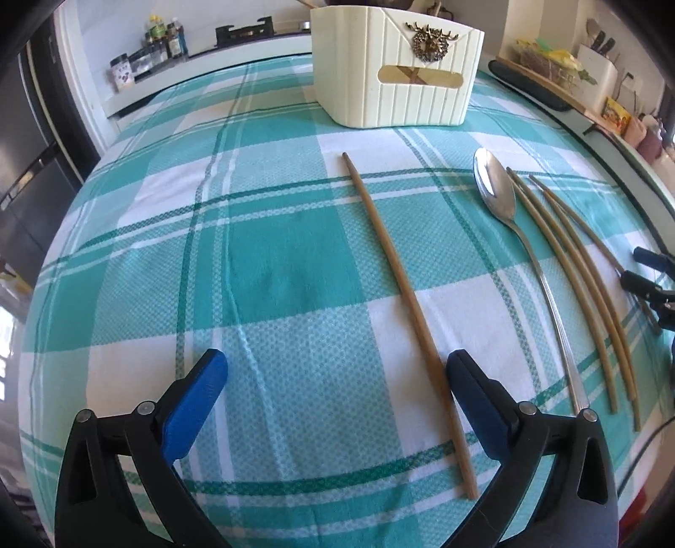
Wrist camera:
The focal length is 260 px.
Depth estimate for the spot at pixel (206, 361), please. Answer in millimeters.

around 95mm

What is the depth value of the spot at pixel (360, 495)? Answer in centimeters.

around 7.8cm

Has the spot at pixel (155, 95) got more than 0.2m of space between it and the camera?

yes

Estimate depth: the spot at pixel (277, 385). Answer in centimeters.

around 10.5cm

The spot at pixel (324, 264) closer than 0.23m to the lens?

yes

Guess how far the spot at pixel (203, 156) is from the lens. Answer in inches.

around 8.0in

